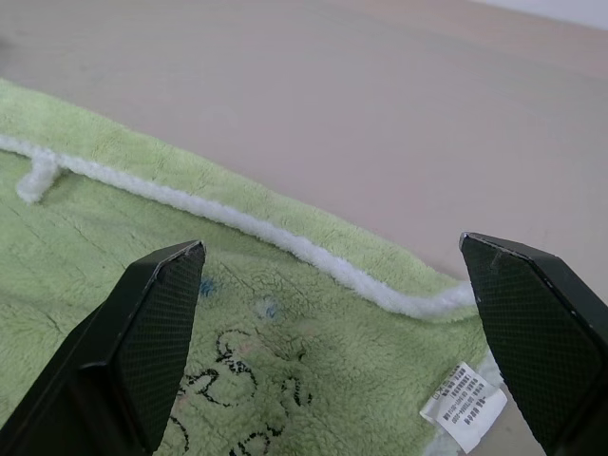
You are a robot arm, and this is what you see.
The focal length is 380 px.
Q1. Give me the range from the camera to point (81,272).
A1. Depth: 16.2 cm.

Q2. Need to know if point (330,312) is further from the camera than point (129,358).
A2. yep

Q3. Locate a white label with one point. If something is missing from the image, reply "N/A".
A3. (463,406)

